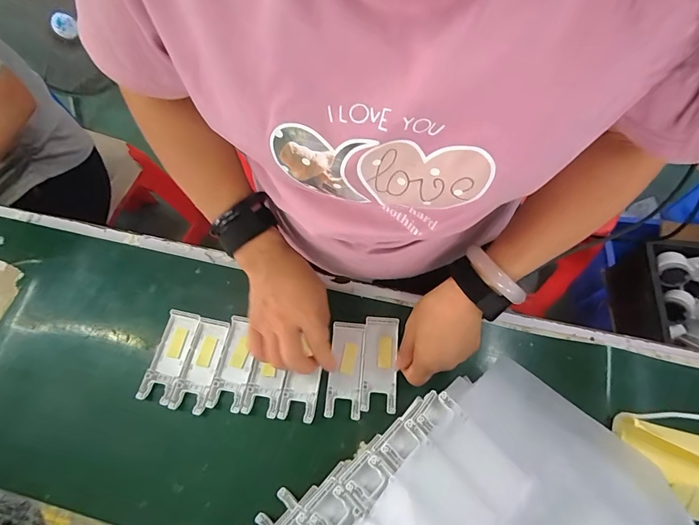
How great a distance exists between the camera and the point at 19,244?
0.544m

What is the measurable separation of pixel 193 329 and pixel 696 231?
4.713 feet

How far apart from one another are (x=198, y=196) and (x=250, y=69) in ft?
0.649

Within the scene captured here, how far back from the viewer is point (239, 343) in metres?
0.463

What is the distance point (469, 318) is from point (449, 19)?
0.877 ft

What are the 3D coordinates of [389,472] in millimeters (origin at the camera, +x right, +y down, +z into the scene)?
(35, 183, 336)

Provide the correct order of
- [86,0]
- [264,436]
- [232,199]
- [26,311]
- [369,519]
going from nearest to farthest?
[86,0] < [369,519] < [232,199] < [264,436] < [26,311]

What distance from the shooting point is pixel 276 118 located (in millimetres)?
222

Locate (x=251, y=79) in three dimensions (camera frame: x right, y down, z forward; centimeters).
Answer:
(-5.4, -10.0, 21.1)

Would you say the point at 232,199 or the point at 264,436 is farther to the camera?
the point at 264,436

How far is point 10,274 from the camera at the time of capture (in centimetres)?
52.4

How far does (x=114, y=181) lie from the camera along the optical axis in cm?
96.6

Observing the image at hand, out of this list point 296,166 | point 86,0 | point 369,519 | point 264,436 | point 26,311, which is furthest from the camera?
point 26,311

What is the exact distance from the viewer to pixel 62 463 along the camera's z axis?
1.391 feet

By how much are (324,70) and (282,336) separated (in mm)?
253

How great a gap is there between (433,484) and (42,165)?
2.801 ft

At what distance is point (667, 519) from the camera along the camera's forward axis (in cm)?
30.6

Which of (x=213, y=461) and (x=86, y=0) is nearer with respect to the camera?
(x=86, y=0)

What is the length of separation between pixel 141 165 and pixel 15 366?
627mm

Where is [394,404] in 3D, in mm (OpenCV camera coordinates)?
(50, 157, 427)

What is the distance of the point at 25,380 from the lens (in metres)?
0.467

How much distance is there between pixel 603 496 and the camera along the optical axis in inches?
12.39
